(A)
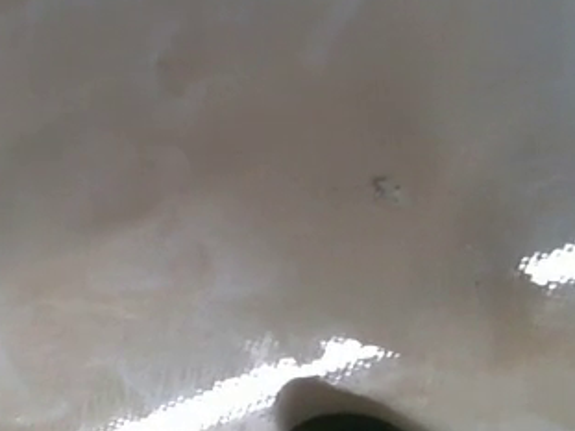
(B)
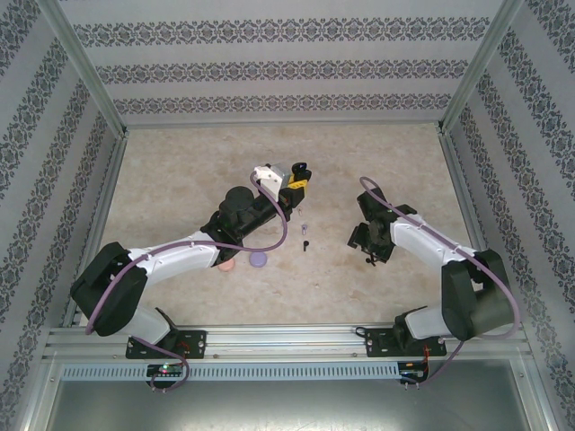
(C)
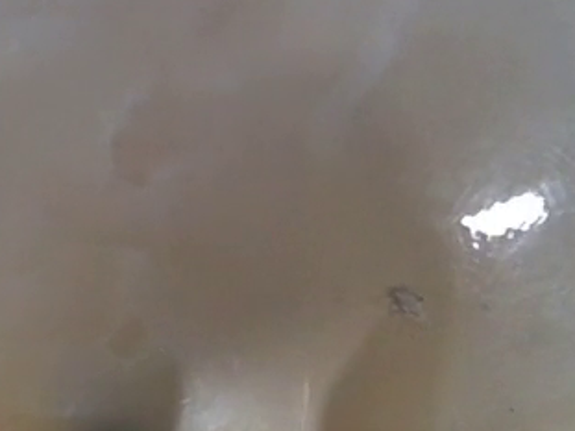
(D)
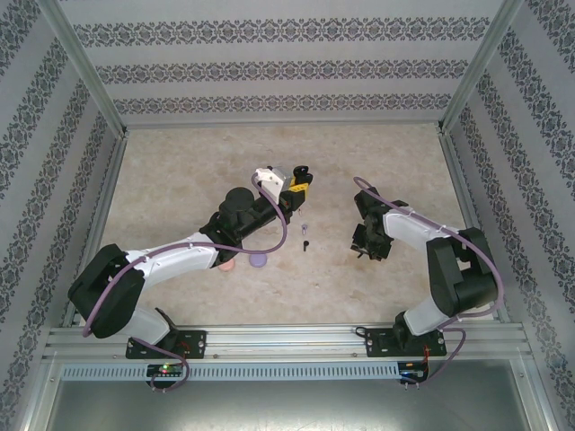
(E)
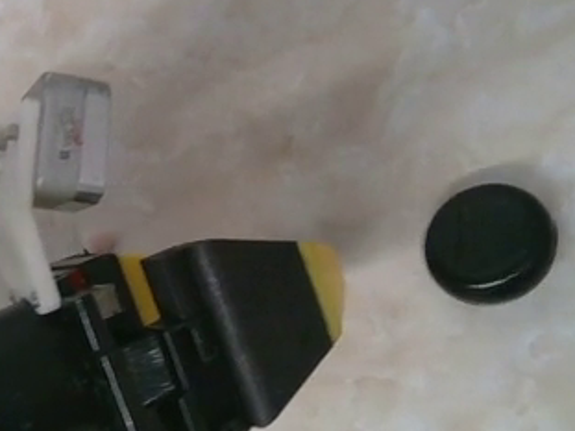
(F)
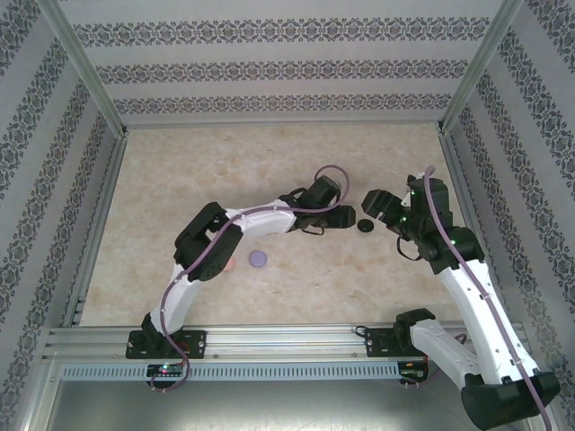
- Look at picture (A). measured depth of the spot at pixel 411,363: 0.122 m
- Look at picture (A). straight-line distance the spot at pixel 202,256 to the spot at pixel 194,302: 0.008 m
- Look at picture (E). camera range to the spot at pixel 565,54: 0.312 m
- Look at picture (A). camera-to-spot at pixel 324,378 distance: 0.123 m
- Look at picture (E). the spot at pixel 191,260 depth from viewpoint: 0.204 m
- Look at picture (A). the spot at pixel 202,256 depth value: 0.116 m
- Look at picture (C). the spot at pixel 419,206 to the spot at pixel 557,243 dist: 0.017 m
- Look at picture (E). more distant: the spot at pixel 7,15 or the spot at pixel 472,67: the spot at pixel 7,15
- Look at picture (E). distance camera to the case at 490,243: 0.287 m
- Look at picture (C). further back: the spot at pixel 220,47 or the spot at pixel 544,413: the spot at pixel 544,413
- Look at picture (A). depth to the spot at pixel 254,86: 0.108 m
